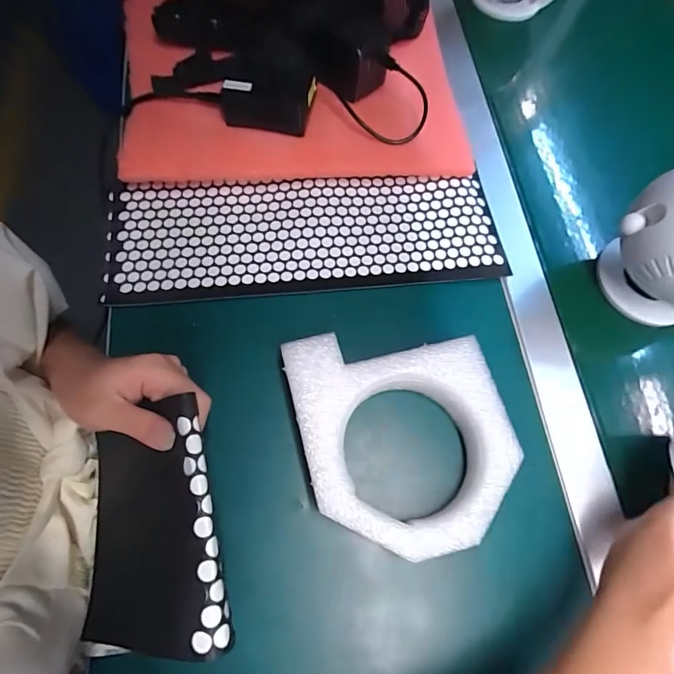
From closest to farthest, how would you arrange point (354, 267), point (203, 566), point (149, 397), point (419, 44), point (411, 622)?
point (203, 566), point (149, 397), point (411, 622), point (354, 267), point (419, 44)

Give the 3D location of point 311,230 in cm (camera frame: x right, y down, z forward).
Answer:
(-2.4, -9.9, 39.3)

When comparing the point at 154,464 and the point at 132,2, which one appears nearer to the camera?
the point at 154,464

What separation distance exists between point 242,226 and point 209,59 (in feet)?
0.600

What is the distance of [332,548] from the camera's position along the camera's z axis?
304 millimetres

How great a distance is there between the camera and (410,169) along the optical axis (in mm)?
411

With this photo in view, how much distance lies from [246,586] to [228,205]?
1.043ft

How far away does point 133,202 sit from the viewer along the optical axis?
399 mm

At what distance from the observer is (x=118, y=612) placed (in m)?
0.256

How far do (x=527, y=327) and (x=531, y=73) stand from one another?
98.8 centimetres

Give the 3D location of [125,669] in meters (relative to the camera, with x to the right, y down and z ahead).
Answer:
(-0.135, 0.212, 0.271)

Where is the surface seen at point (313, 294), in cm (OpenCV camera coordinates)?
(-2.1, -3.7, 37.0)

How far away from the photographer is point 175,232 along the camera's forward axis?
0.389 meters

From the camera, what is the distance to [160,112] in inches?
16.39

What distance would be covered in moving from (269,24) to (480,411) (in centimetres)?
43.0

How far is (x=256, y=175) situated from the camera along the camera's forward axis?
384mm

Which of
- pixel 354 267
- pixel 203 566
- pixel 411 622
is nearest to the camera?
pixel 203 566

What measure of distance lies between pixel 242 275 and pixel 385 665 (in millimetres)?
311

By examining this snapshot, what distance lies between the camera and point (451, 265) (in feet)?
1.282

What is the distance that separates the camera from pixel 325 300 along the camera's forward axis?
1.212 feet

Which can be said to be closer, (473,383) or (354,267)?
(473,383)

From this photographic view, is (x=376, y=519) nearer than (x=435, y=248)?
Yes

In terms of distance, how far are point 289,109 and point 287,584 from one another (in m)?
0.402
